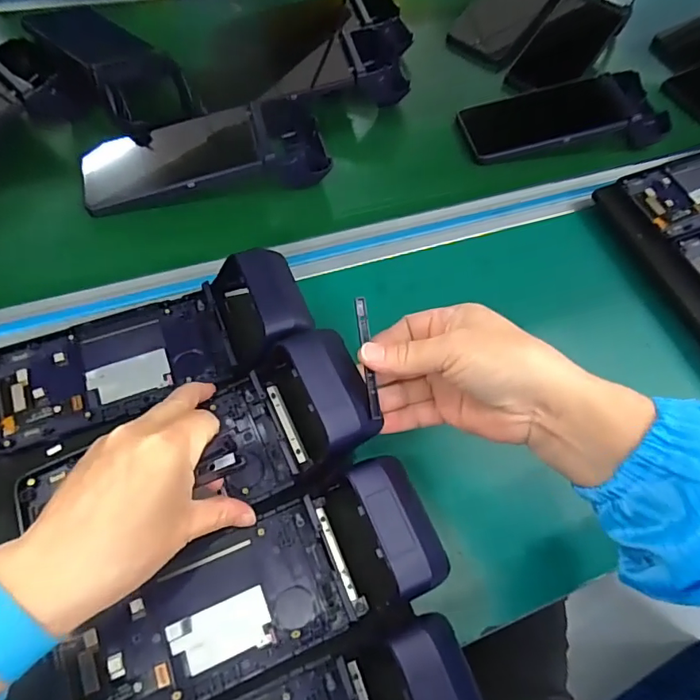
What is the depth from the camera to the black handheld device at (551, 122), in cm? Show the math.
Opposite edges: (466, 141), (667, 112)
Physical size parallel to the image plane ~ 22.0 cm
Apparent size = sqrt((667 - 466)**2 + (141 - 112)**2) = 203 px
Focal length ~ 510 px
Distance = focal length * physical size / apparent size = 510 * 22.0 / 203 = 55.3 cm
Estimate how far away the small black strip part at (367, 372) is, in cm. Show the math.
Opposite edges: (359, 297), (376, 420)
Physical size parallel to the image plane ~ 7.5 cm
Apparent size = sqrt((376 - 359)**2 + (420 - 297)**2) = 124 px
Distance = focal length * physical size / apparent size = 510 * 7.5 / 124 = 30.8 cm
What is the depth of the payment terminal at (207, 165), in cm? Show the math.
Opposite edges: (81, 173), (322, 140)
Physical size parallel to the image plane ~ 23.1 cm
Apparent size = sqrt((322 - 81)**2 + (173 - 140)**2) = 243 px
Distance = focal length * physical size / apparent size = 510 * 23.1 / 243 = 48.5 cm
